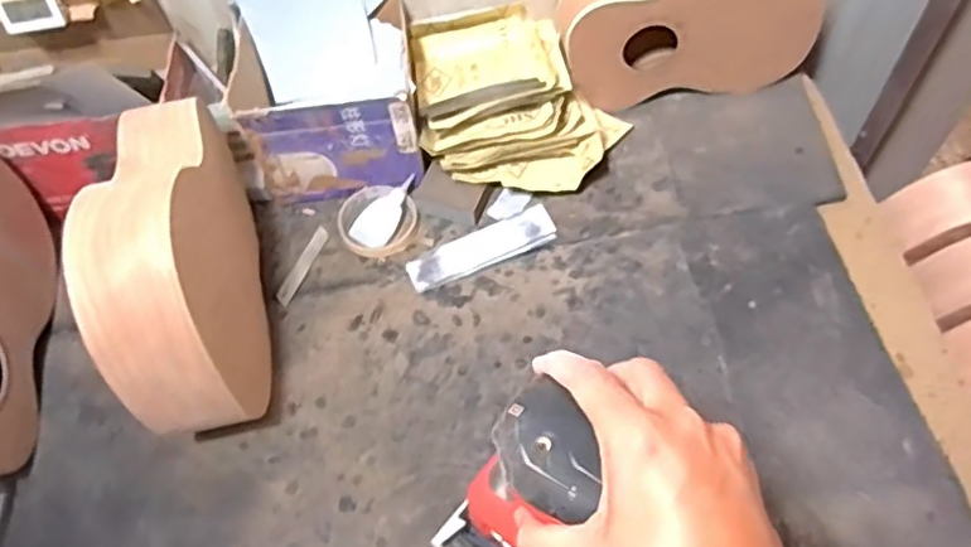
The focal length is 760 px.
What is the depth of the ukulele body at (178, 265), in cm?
65.2
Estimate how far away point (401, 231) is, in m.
0.794
